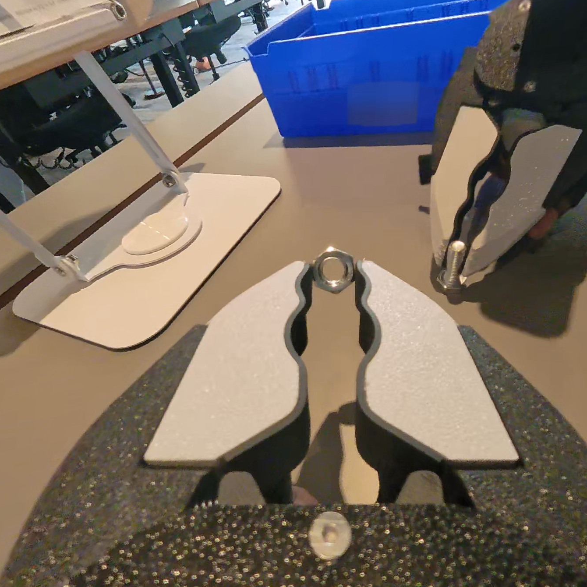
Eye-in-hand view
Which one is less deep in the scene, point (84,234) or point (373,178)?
Point (373,178)
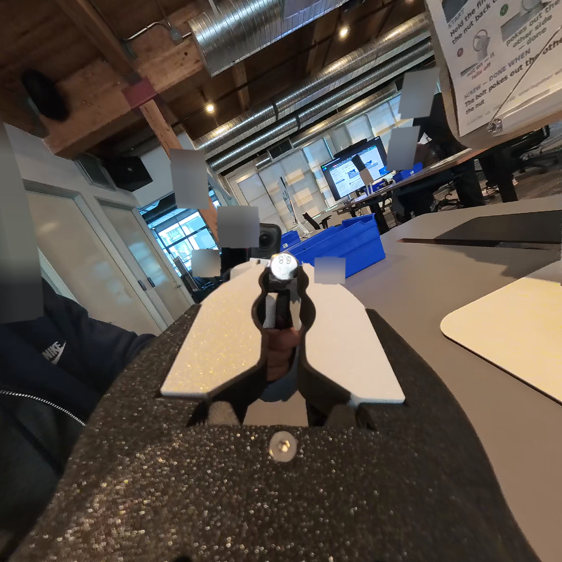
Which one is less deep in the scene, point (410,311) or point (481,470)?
Point (481,470)
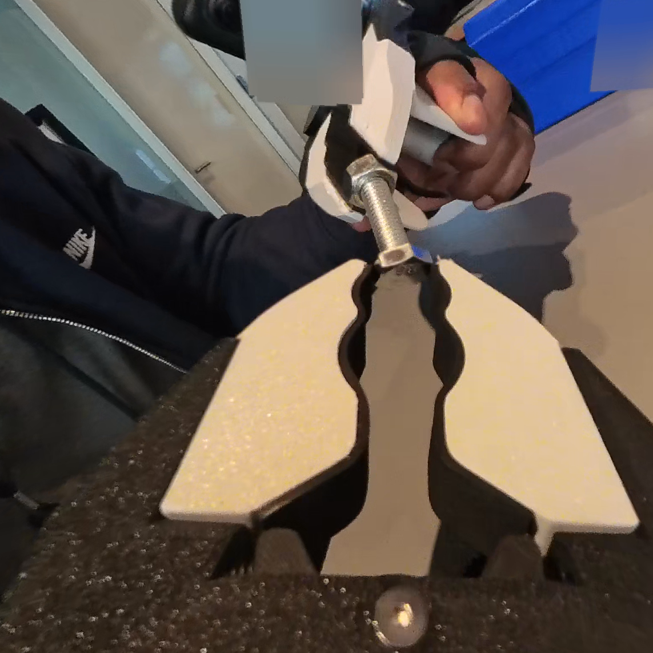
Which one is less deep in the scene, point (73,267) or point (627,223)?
Point (627,223)
